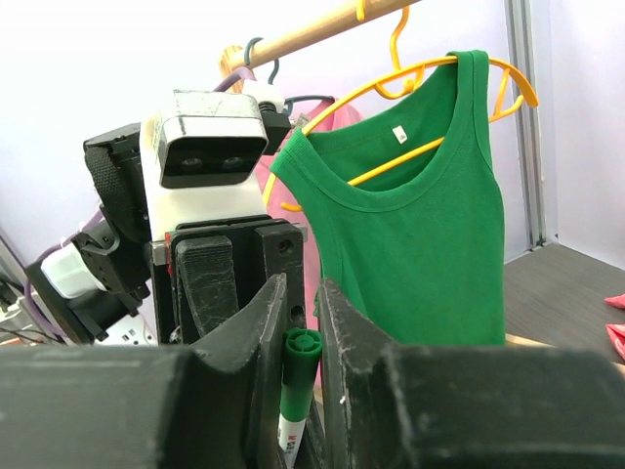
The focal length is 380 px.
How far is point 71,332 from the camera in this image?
45.3 cm

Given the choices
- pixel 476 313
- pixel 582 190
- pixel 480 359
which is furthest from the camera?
pixel 582 190

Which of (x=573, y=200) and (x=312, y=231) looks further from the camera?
(x=573, y=200)

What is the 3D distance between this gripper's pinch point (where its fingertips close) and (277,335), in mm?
49

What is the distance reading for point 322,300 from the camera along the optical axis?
0.115 metres

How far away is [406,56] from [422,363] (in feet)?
2.551

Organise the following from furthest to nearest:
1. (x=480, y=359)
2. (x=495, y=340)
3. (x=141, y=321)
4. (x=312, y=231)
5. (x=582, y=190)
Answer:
1. (x=582, y=190)
2. (x=495, y=340)
3. (x=141, y=321)
4. (x=312, y=231)
5. (x=480, y=359)

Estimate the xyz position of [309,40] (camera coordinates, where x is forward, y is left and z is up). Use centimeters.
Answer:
(44.1, -0.2, 22.9)

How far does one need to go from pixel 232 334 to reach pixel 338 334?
0.079 ft

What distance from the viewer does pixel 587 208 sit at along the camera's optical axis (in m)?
0.763

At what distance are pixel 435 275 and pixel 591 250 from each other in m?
0.532

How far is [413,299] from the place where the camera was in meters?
0.482

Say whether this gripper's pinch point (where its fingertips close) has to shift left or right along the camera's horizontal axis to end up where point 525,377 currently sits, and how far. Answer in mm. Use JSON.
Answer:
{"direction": "right", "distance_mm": 21}

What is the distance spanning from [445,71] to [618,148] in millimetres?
458

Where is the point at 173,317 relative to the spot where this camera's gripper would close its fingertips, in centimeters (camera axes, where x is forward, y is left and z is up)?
(3.7, 6.3, -2.0)

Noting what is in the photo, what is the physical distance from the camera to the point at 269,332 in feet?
0.294

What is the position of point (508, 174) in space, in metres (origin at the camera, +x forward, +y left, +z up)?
(0.864, -0.456, 0.146)

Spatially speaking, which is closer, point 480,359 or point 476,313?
point 480,359

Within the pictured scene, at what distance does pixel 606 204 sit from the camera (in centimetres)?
72.0

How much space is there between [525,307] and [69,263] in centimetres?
71.7

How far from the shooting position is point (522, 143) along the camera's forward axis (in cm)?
82.3

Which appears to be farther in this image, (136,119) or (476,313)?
(136,119)

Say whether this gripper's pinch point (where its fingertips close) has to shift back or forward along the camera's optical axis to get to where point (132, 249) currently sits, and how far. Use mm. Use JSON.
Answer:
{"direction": "forward", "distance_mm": 125}

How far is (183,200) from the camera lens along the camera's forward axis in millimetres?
183

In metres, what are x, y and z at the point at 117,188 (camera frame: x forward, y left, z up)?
(0.221, 0.110, 0.029)

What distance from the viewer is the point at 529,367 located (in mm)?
33

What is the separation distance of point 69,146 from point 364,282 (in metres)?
0.514
